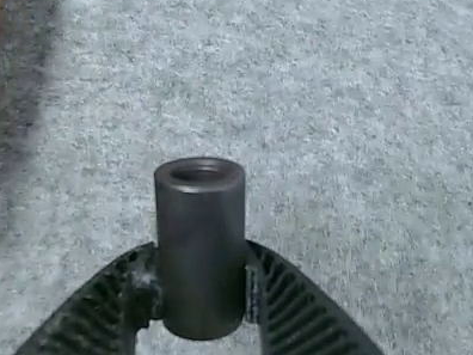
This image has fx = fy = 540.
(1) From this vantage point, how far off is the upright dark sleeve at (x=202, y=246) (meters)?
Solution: Approximately 0.114 meters.
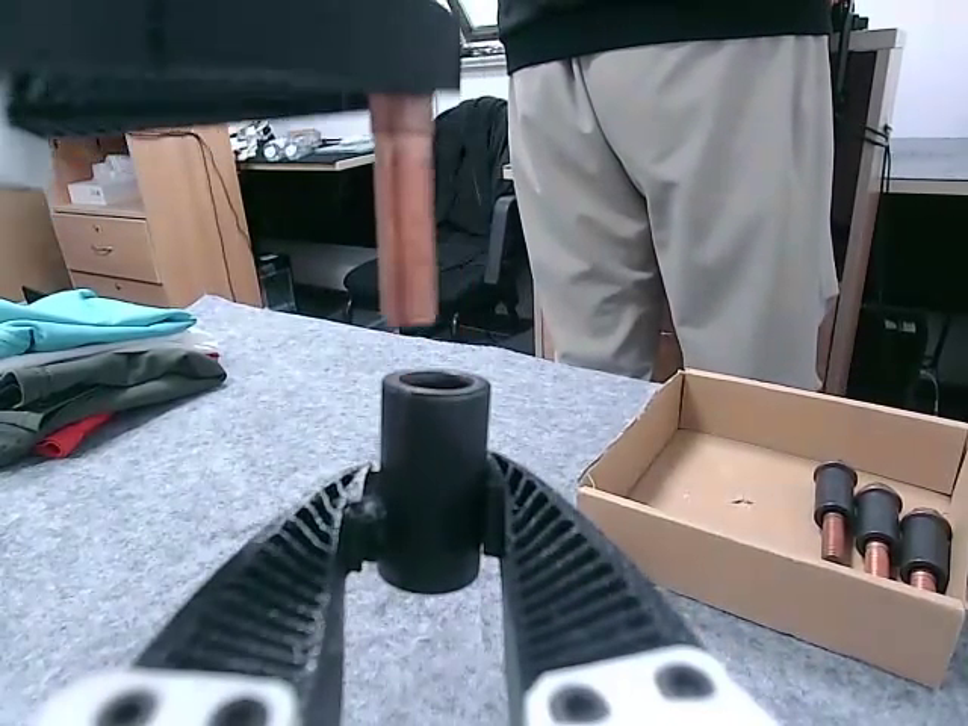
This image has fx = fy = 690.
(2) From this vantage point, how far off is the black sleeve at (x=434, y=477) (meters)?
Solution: Approximately 0.116 meters.
